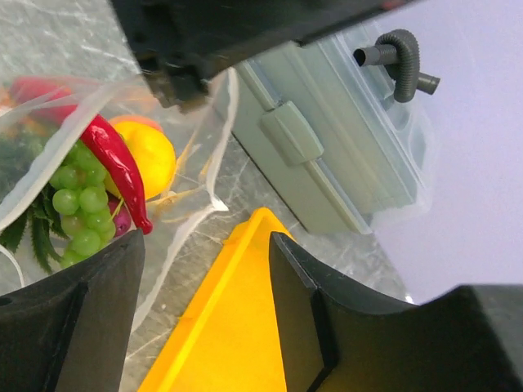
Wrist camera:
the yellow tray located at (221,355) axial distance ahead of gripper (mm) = 56
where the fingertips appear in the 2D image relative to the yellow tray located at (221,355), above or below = above
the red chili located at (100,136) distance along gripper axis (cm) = 9.3
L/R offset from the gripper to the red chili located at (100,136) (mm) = left 72
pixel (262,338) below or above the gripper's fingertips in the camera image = below
